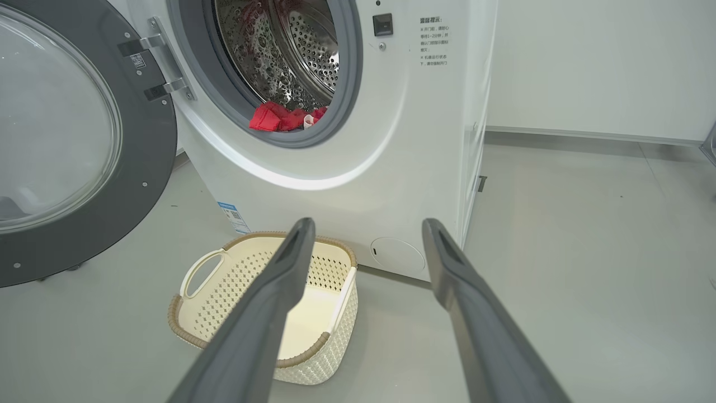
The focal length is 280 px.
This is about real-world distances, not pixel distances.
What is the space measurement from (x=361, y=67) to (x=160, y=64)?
1.182 ft

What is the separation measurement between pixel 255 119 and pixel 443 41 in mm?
335

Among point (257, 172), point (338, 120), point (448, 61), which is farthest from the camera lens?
point (257, 172)

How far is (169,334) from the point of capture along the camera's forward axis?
568mm

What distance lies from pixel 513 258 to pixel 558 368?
0.227m

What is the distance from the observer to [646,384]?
1.193 ft

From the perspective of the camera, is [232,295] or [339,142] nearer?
[339,142]

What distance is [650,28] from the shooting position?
0.580 m

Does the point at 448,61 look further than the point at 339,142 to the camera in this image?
No

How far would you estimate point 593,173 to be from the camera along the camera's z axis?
0.746m

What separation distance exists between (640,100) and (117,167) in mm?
1175

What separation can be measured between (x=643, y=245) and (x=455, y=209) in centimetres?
47.3

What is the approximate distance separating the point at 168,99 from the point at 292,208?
0.283 metres

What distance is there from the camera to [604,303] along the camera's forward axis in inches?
18.44

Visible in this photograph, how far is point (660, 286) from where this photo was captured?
47.0cm

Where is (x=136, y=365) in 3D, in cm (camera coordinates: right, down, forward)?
(-43.4, 28.5, 52.3)

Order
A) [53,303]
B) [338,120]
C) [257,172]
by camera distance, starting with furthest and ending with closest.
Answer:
[53,303]
[257,172]
[338,120]

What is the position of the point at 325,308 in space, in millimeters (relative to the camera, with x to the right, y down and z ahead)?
(-63, 176, 557)

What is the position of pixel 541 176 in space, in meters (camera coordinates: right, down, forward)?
(0.530, -0.131, 0.777)

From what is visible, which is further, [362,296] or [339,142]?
[362,296]

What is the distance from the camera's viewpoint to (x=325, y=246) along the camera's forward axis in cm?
51.7

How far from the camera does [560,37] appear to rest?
2.181 ft

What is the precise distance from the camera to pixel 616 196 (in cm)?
66.6
